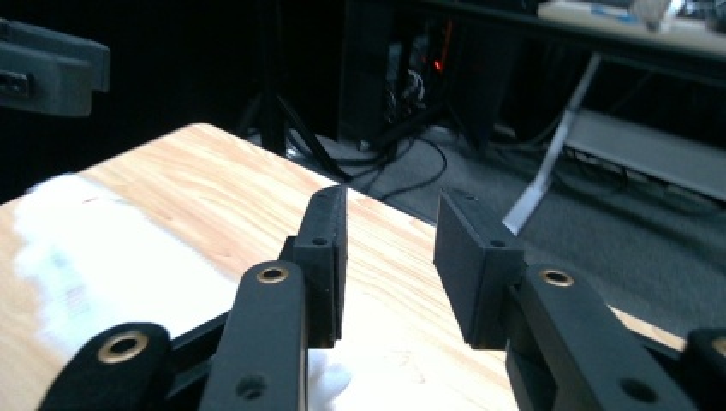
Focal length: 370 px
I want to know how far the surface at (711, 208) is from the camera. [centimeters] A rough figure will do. 155 centimeters.
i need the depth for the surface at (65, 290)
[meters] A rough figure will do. 0.35 meters.
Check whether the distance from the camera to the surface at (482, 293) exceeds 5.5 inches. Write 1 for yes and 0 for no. 0
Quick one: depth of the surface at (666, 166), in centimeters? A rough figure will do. 126 centimeters.
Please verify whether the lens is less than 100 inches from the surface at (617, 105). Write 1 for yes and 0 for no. 1
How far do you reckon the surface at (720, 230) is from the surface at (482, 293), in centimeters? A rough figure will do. 194 centimeters.
